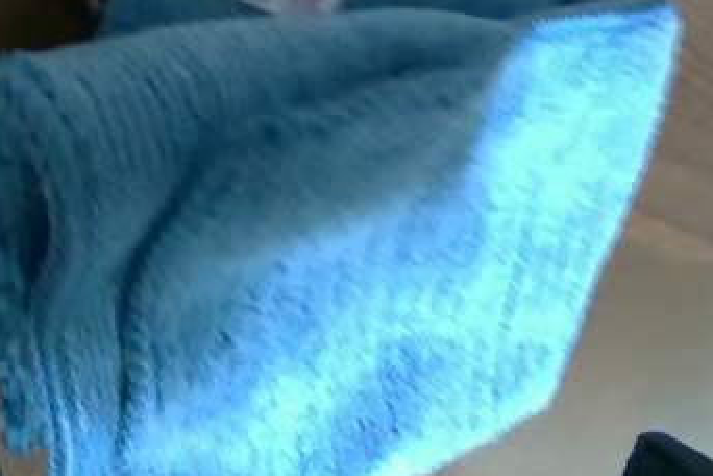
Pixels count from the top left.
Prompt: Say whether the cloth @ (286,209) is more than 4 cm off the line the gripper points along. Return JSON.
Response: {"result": false}

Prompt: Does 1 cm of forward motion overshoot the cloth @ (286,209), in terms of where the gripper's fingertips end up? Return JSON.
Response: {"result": false}

